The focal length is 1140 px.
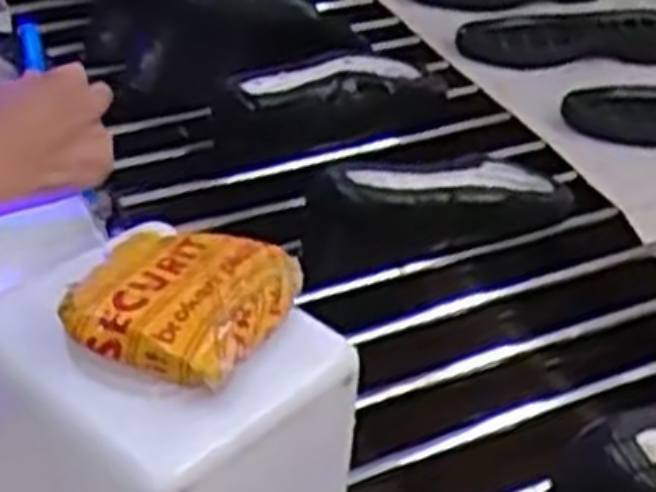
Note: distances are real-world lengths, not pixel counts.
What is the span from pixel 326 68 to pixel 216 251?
597 mm

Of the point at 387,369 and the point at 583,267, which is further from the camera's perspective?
the point at 583,267

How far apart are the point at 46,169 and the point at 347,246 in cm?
33.8

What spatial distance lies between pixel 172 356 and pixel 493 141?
2.290 feet

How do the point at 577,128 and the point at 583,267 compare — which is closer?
the point at 583,267

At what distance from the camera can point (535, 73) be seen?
1271 mm

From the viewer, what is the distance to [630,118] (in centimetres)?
115.0

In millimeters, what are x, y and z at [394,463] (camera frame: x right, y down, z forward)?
(43, 141, 750)

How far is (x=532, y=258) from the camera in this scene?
0.969 meters

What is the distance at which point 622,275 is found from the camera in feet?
3.132

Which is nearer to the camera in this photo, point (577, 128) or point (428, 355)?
point (428, 355)

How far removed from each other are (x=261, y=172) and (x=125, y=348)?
0.585 meters

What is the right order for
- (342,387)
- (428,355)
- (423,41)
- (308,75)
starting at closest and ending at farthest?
1. (342,387)
2. (428,355)
3. (308,75)
4. (423,41)

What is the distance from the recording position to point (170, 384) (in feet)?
1.606

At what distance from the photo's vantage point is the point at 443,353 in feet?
2.815

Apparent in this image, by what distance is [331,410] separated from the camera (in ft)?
1.742

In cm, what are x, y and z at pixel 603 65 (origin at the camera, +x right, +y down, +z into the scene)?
(31.4, -20.6, 131.4)

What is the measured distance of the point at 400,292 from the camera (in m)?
0.924

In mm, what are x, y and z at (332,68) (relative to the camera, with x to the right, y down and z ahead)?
(5, -173, 1112)

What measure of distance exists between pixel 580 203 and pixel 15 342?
24.94 inches

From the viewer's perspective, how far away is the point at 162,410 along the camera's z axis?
48.7cm

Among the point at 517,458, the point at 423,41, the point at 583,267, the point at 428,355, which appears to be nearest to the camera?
the point at 517,458

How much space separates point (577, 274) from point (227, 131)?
0.356 meters
